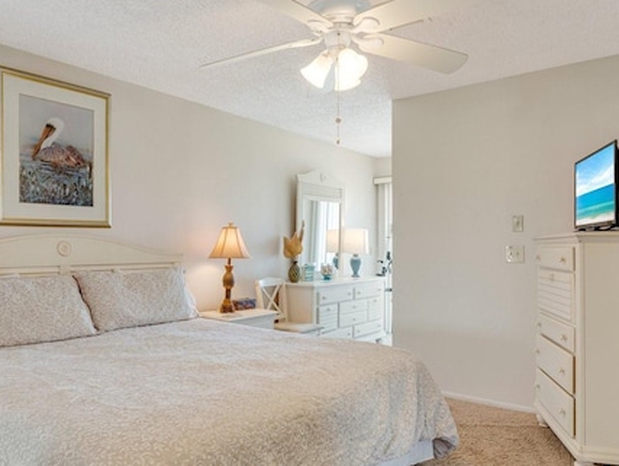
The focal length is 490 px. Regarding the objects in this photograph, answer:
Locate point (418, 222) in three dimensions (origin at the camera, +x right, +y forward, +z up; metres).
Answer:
(0.88, 4.17, 0.07)

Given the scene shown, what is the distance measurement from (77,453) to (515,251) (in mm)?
3307

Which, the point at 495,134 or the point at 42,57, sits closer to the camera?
the point at 42,57

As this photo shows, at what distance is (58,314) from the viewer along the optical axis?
2580 mm

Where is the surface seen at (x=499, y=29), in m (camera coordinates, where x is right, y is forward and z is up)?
(1.05, 2.97, 1.13)

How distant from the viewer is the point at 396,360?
2.32 metres

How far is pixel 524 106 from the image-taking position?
375cm

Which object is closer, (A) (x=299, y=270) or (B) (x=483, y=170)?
(B) (x=483, y=170)

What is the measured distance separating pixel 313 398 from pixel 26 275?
2.11m

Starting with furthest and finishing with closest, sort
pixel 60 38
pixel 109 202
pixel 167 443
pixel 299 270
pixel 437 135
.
pixel 299 270, pixel 437 135, pixel 109 202, pixel 60 38, pixel 167 443

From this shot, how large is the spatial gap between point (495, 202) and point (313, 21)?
7.48ft

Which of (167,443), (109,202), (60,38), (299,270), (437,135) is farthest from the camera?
(299,270)

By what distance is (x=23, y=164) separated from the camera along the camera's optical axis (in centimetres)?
296

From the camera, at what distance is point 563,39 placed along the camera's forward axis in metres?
3.15

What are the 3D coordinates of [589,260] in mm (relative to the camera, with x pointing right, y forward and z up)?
(1388, 2607, -147)

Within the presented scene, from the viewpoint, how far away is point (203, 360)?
213 centimetres

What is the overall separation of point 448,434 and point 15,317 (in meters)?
2.29

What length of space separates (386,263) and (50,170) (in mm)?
4674

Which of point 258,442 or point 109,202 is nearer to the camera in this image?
point 258,442

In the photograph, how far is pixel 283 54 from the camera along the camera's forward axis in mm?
3156

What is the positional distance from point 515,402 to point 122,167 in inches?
132

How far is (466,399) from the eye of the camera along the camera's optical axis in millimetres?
3842

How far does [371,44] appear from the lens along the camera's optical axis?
2298 millimetres
